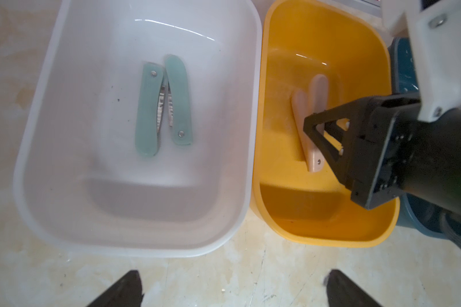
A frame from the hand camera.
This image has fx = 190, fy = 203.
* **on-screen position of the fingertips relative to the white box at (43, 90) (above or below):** below
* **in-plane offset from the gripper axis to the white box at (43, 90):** 5.1 inches to the left; 2.9 inches up
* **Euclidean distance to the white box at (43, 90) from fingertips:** 6.6 inches
